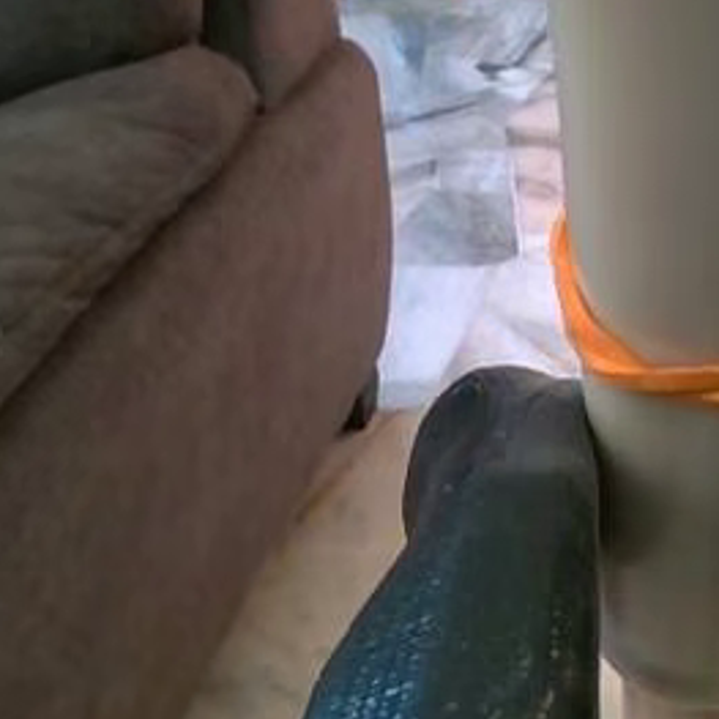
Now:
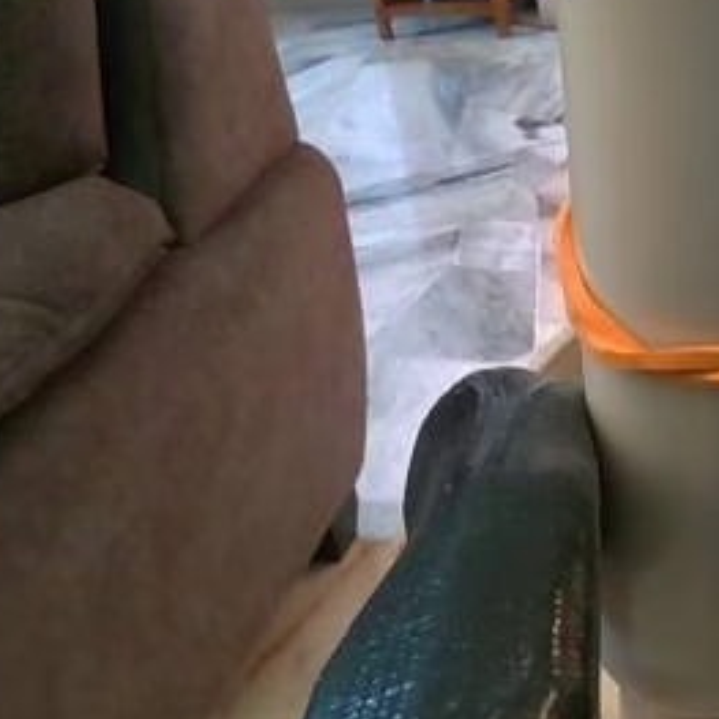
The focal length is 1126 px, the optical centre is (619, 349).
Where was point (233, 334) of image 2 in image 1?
[308, 189]
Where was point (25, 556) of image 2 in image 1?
[179, 341]
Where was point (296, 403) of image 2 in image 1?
[349, 261]
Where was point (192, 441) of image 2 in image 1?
[282, 275]
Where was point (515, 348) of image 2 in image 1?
[502, 252]
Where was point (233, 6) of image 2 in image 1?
out of view
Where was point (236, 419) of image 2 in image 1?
[310, 264]
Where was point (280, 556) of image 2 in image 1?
[336, 396]
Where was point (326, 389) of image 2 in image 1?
[369, 254]
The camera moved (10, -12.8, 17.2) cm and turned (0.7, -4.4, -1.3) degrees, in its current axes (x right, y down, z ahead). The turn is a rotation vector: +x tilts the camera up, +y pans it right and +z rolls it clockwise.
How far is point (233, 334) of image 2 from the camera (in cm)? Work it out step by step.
Same point in image 1: (308, 189)
Lens distortion: small
With the camera's turn undone = (308, 189) rotated by (-0.7, 4.4, 1.3) degrees = (403, 200)
Disparity in x = 403 − 233 = 170 px
Pixels from centre = 403 − 619 = -216 px
Depth = (focal length × move right − pixels from centre × move ahead) / disparity = (1126 × 10 − (-216) × 17.2) / 170 = (11260 − (-3715.2)) / 170 = 14975.2 / 170 = 88.1 cm
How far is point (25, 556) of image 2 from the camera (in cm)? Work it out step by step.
Same point in image 1: (179, 341)
Lens distortion: small
With the camera's turn undone = (179, 341) rotated by (-0.7, 4.4, 1.3) degrees = (276, 346)
Disparity in x = 276 − 25 = 251 px
Pixels from centre = 276 − 619 = -343 px
Depth = (focal length × move right − pixels from centre × move ahead) / disparity = (1126 × 10 − (-343) × 17.2) / 251 = (11260 − (-5899.6)) / 251 = 17159.6 / 251 = 68.4 cm
